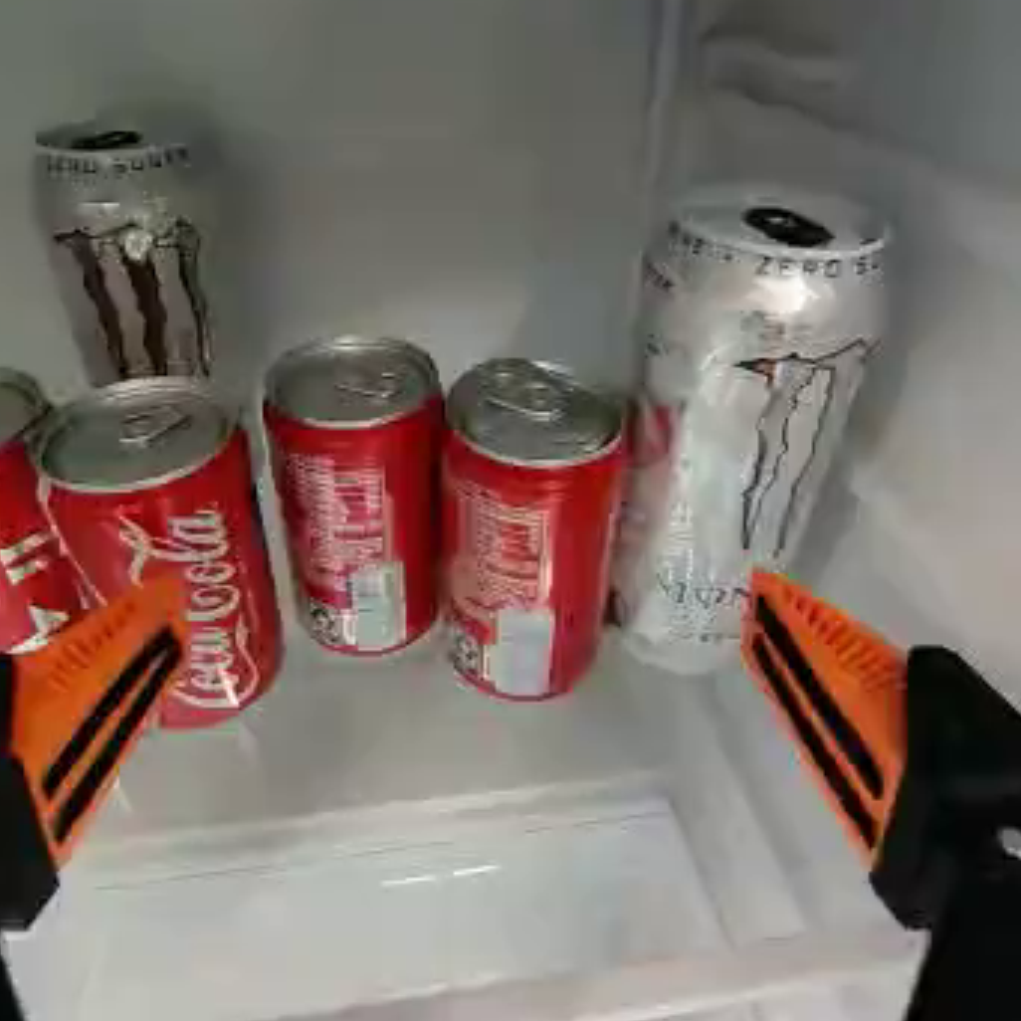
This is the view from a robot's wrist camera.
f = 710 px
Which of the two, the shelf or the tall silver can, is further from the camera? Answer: The shelf.
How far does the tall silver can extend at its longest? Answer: 148 mm.
